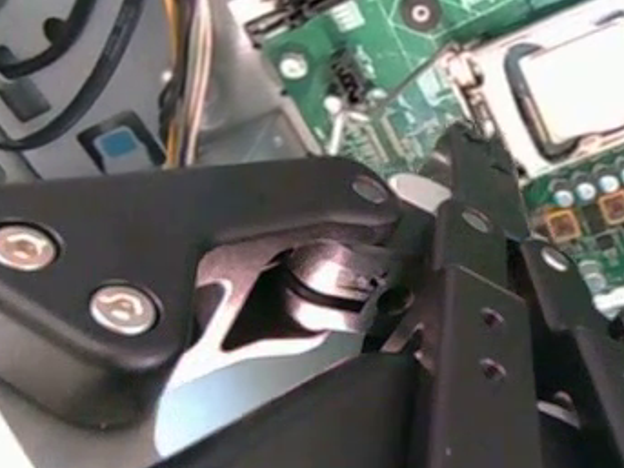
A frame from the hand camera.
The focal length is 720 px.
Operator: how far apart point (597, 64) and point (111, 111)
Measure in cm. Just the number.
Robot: 16.8
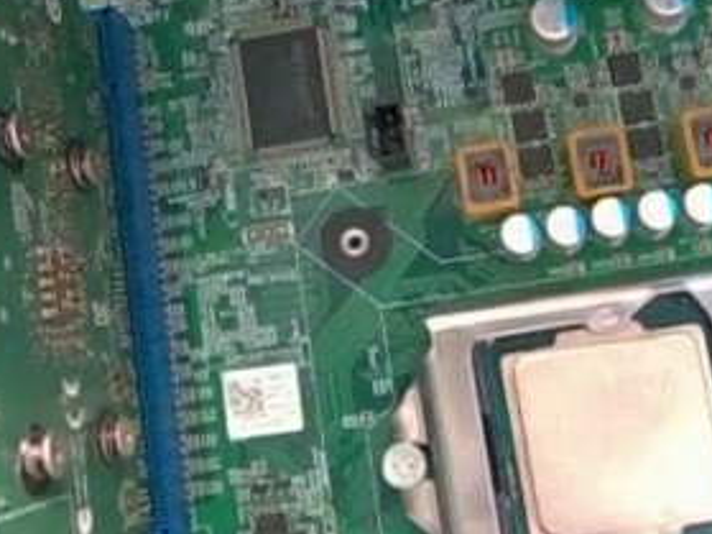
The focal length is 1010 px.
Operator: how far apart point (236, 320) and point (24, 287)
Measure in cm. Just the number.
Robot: 5.1
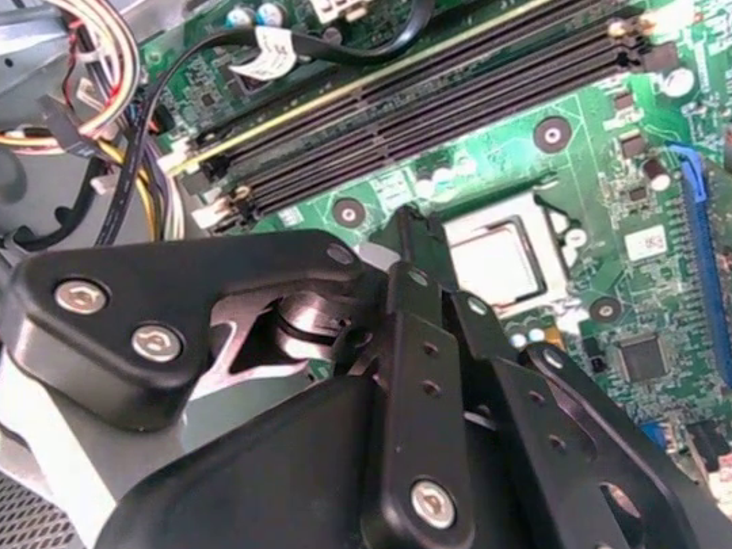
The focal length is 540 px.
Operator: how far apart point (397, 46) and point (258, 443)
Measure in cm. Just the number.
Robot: 10.6
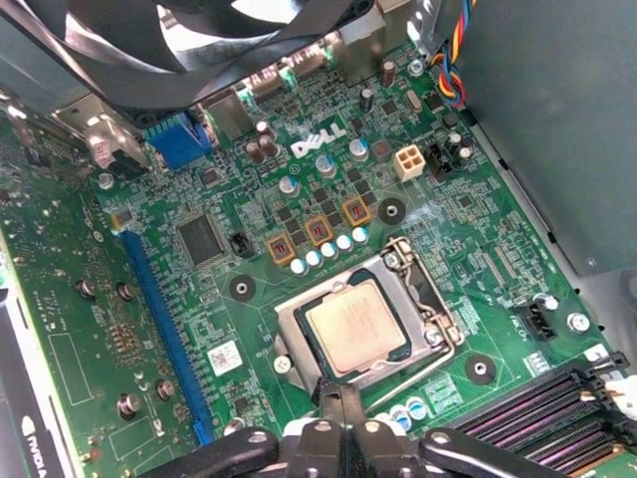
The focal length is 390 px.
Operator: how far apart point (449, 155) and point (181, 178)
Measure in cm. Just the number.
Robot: 12.8
